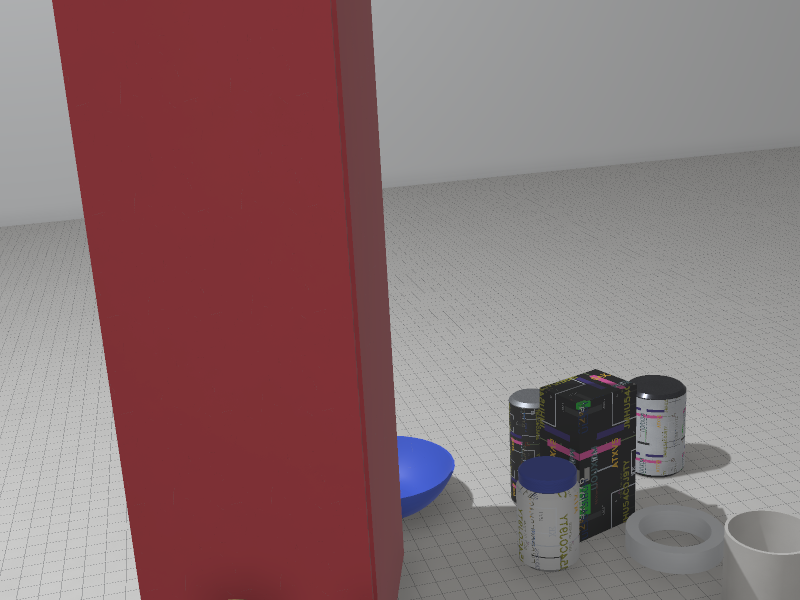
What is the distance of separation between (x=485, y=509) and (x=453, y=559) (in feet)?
0.375

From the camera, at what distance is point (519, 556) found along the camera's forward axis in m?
1.082

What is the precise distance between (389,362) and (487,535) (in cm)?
26.1

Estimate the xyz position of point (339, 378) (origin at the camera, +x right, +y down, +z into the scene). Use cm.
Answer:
(-4.8, 6.2, 80.9)

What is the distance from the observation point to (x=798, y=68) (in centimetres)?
341.2

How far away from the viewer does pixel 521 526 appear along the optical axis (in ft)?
3.492

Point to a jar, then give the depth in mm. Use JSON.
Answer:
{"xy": [548, 513], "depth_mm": 1039}

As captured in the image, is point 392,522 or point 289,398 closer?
point 289,398

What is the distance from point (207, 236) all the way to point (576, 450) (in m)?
0.502

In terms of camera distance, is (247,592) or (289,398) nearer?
(289,398)

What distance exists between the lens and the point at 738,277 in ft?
6.713

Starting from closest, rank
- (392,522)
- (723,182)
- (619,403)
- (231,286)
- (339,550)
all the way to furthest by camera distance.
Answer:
(231,286) → (339,550) → (392,522) → (619,403) → (723,182)

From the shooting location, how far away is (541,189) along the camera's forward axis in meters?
3.014

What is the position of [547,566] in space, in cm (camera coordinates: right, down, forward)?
(15.4, 27.7, 105.7)

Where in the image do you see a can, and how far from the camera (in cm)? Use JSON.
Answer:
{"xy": [660, 425], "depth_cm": 122.7}

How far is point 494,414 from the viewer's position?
146.2 cm

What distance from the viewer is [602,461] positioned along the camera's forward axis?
1.109 meters

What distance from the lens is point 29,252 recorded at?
259.3 cm

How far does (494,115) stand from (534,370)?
1.723 meters
